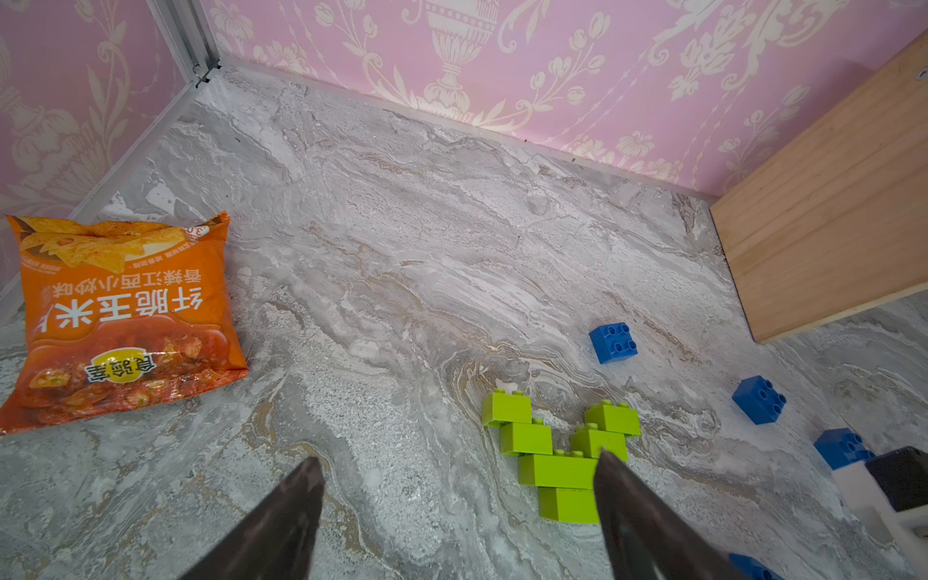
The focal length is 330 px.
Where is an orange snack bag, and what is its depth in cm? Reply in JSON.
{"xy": [130, 333], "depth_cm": 21.2}
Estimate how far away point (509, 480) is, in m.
0.259
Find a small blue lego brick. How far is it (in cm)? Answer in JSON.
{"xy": [761, 403], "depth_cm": 32.3}
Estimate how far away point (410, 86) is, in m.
0.445
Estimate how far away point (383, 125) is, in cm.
41.4
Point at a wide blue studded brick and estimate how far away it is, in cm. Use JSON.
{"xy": [839, 443], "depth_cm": 32.2}
